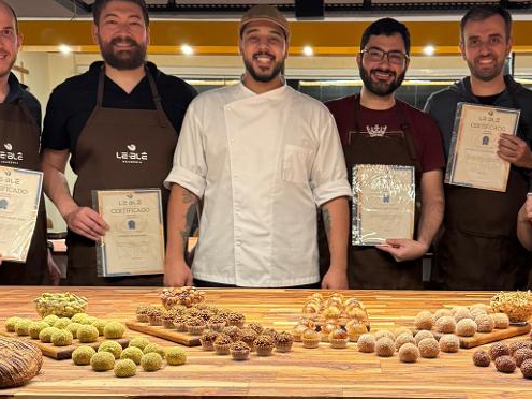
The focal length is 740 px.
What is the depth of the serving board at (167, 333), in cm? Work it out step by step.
Edges: (125, 325), (201, 343)
Real span ≈ 19.3 cm
Span in pixels = √((201 − 125)² + (343 − 325)²) = 78 px
Depth = focal length × real span ÷ span in pixels = 740 × 19.3 ÷ 78 = 183.1 cm
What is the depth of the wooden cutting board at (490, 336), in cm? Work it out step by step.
Edges: (459, 343), (531, 328)
Real span ≈ 18.0 cm
Span in pixels = √((531 − 459)² + (343 − 328)²) = 74 px
Depth = focal length × real span ÷ span in pixels = 740 × 18.0 ÷ 74 = 180.0 cm
